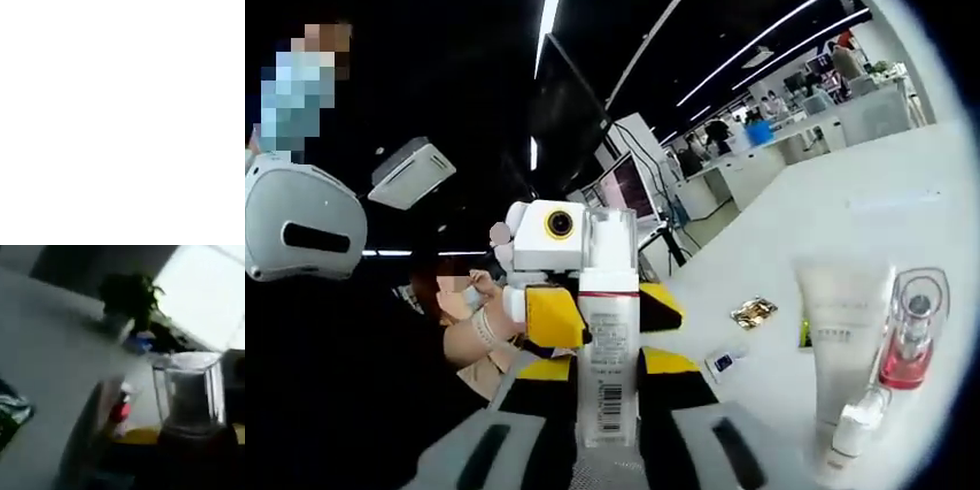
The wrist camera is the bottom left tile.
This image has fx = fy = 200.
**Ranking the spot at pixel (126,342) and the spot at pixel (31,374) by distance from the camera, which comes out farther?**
the spot at pixel (126,342)

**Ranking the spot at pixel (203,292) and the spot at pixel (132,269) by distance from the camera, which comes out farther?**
the spot at pixel (132,269)

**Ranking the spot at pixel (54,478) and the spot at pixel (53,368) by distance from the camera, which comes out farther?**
the spot at pixel (53,368)

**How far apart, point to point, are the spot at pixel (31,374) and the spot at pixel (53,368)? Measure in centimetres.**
roughly 7.7 centimetres

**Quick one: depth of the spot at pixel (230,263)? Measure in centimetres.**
roughly 188.7 centimetres

